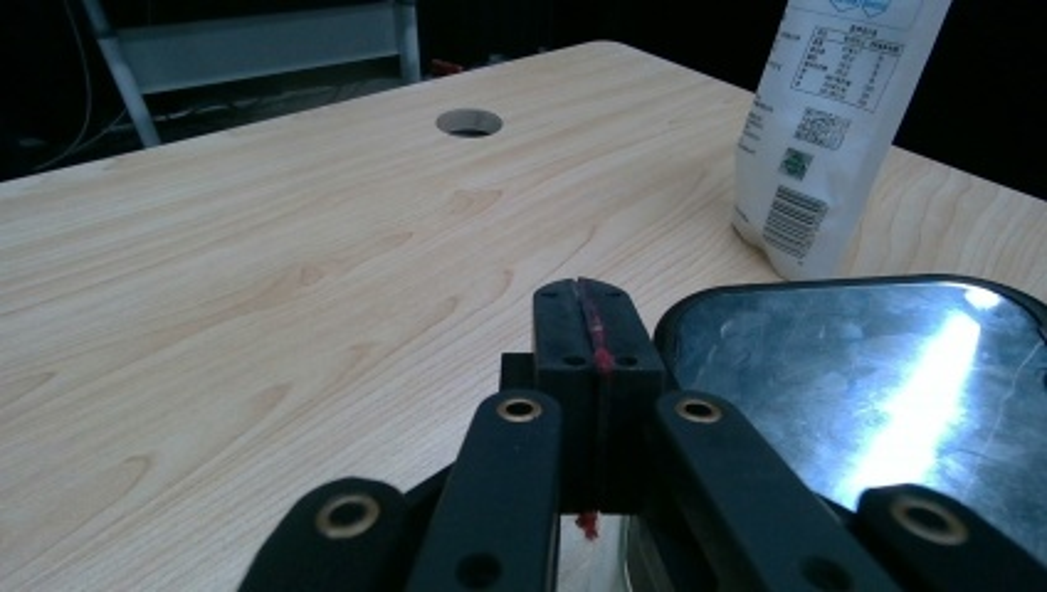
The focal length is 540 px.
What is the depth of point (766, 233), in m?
0.281
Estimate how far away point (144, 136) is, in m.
1.288
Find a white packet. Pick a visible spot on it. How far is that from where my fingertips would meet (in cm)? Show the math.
Where the fingertips would meet: at (569, 332), depth ≈ 11.4 cm
White packet: at (853, 43), depth ≈ 22.8 cm
Ahead = object depth - fingertip depth = 22.8 - 11.4 = 11.4 cm
Right of the fingertips ≈ 13.1 cm
Down from the fingertips ≈ -11.6 cm
Straight-line distance = sqrt(ahead^2 + right^2 + down^2) = sqrt(11.4^2 + 13.1^2 + (-11.6)^2) = 20.9 cm
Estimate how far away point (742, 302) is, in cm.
10.5
